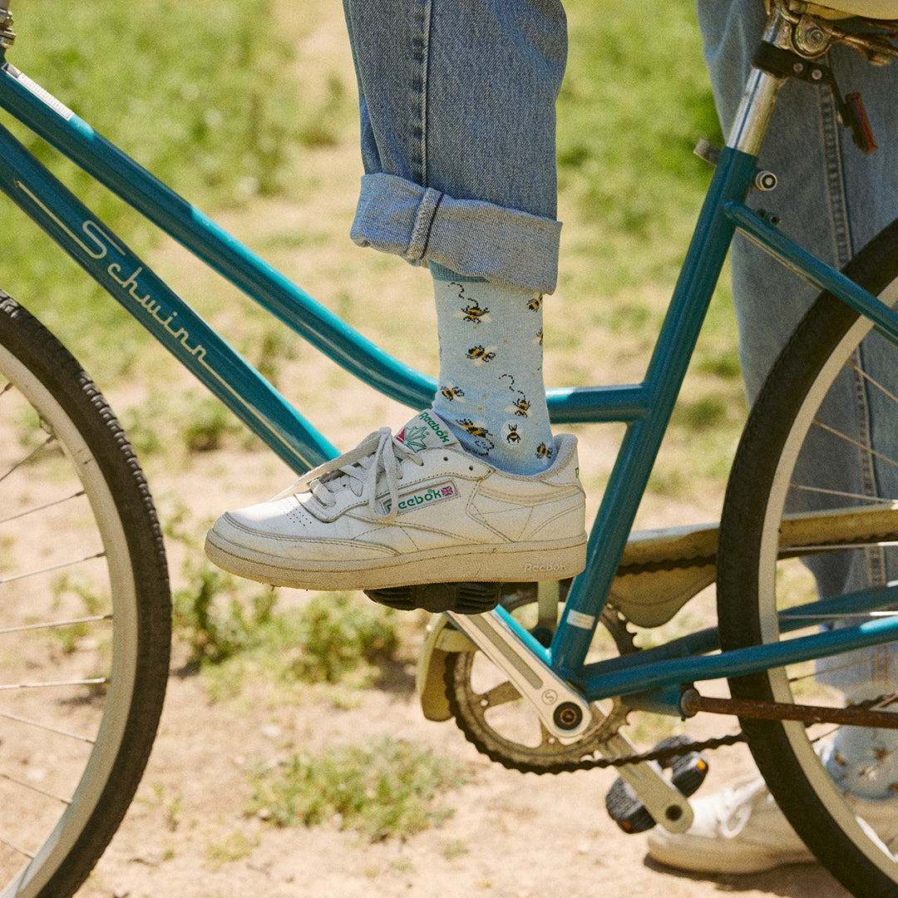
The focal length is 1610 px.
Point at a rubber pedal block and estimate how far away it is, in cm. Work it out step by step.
Position in the image: (440, 597)
Edge pixels: (365, 594), (500, 595)
Span in pixels = sqrt((500 - 365)**2 + (595 - 594)**2) = 135 px
Physical span ~ 10.2 cm
Distance from the camera = focal length * physical span / span in pixels = 1610 * 10.2 / 135 = 121.6 cm
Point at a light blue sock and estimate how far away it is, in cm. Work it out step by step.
Position in the image: (492, 371)
Edge pixels: (469, 279), (517, 473)
Span in pixels = sqrt((517 - 469)**2 + (473 - 279)**2) = 200 px
Physical span ~ 14.6 cm
Distance from the camera = focal length * physical span / span in pixels = 1610 * 14.6 / 200 = 117.5 cm
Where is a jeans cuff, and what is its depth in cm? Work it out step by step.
Position in the image: (458, 234)
Edge pixels: (359, 204), (557, 262)
Span in pixels = sqrt((557 - 359)**2 + (262 - 204)**2) = 206 px
Physical span ~ 14.4 cm
Distance from the camera = focal length * physical span / span in pixels = 1610 * 14.4 / 206 = 112.5 cm
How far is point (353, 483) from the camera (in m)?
1.188
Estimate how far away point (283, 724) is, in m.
1.721
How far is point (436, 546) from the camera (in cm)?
118.5
